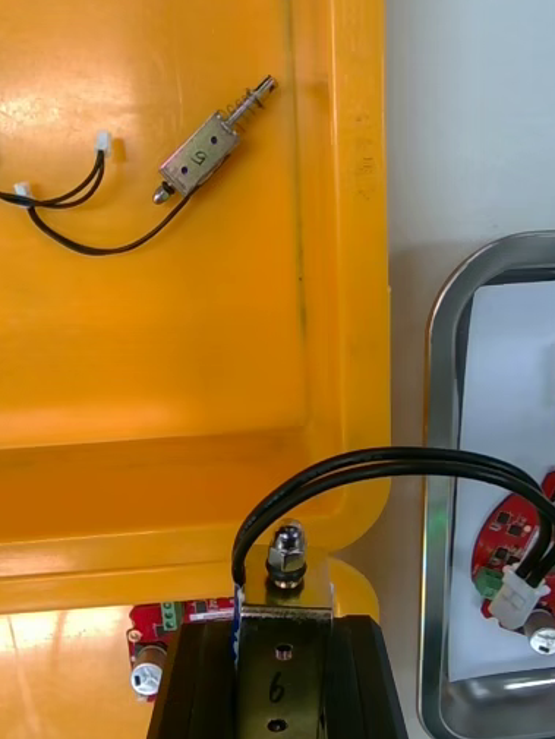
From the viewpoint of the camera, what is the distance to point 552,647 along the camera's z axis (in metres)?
0.28

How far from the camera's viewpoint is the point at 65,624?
0.28m

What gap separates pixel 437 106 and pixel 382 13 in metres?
0.08

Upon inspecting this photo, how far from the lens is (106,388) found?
0.25 meters

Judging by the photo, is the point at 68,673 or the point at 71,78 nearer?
the point at 71,78

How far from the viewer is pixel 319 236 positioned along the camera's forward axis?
196 mm

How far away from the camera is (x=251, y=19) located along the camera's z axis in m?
0.21

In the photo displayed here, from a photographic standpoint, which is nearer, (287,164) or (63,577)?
(63,577)

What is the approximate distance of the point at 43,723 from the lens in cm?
30.3

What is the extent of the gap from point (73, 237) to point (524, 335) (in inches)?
7.65

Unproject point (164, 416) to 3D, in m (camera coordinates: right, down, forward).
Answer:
(-0.050, 0.021, 0.255)

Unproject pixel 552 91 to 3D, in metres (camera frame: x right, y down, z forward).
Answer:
(0.109, -0.110, 0.224)

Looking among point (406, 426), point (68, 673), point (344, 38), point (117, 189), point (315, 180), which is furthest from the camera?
point (68, 673)

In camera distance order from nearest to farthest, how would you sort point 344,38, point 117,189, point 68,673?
point 344,38 → point 117,189 → point 68,673

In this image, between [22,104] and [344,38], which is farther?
[22,104]

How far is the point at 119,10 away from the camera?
0.21 metres

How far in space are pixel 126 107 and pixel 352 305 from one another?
11.9 cm

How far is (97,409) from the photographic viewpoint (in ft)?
0.83

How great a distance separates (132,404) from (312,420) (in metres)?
0.08

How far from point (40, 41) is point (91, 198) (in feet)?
0.19

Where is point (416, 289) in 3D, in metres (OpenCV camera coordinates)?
(0.059, -0.034, 0.245)

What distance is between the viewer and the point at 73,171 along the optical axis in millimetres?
222

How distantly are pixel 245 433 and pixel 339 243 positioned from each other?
0.11 meters
